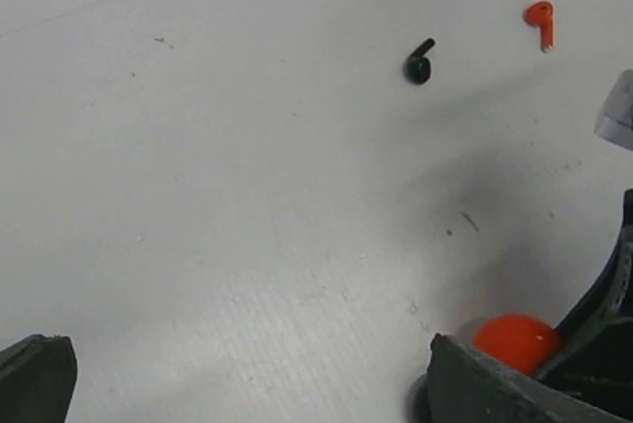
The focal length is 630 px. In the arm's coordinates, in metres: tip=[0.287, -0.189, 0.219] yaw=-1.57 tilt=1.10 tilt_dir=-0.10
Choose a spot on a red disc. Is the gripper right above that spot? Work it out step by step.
Red disc: pixel (521, 341)
Where the gripper would land: (180, 381)
Error right in the image ≈ 0.184 m
Error up in the image ≈ 0.023 m
Image right, in the arm's axes = (cos(yaw), sin(yaw)) = (cos(-1.57), sin(-1.57)) = (0.001, -1.000)
Image up, in the arm's axes = (-sin(yaw), cos(yaw)) = (1.000, 0.001)
Move = error right × image right + error up × image up = 0.184 × (0.001, -1.000) + 0.023 × (1.000, 0.001) = (0.023, -0.184) m
Goal = tip + move = (0.287, -0.189) + (0.023, -0.184) = (0.310, -0.373) m
Distance to move = √(0.023² + (-0.184)²) = 0.185 m
Lined up (within 0.02 m)? 0.185 ≥ 0.02, so no
